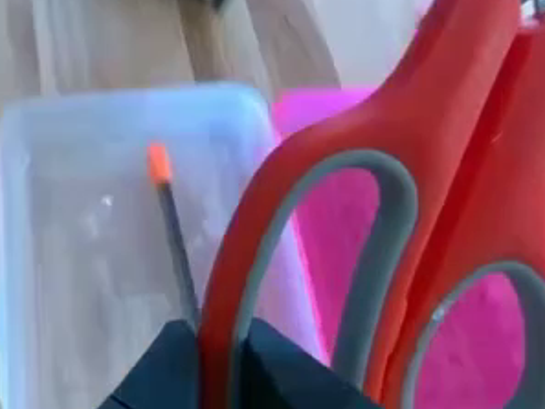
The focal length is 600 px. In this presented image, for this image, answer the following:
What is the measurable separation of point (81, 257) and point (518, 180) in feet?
0.708

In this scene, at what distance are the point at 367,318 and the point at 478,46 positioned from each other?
0.156 ft

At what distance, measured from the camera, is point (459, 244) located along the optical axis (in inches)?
4.49

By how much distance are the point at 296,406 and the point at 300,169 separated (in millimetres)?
37

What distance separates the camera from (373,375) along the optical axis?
0.112m

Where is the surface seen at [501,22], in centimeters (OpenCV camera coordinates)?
(3.4, -2.8, 10.1)

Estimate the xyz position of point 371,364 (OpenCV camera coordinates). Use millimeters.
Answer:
(17, 29, 111)

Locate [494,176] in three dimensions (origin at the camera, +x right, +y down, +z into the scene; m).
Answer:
(0.037, -0.004, 0.111)

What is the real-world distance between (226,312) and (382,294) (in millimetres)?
30

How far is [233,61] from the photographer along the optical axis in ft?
1.184

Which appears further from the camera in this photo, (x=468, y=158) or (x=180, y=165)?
(x=180, y=165)

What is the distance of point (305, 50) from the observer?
37.8cm

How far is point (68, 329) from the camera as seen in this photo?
26.2 cm

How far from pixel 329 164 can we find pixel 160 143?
0.229 meters

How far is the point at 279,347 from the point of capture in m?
0.092

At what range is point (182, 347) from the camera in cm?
9.0

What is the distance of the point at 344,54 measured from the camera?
0.384 m

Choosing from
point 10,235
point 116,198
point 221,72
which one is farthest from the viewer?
point 221,72

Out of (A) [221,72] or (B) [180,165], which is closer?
(B) [180,165]

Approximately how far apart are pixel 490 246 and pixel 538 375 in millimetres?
32

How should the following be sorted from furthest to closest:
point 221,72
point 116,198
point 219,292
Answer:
point 221,72 → point 116,198 → point 219,292

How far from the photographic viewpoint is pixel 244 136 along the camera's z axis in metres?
0.305

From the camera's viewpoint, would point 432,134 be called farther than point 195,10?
No
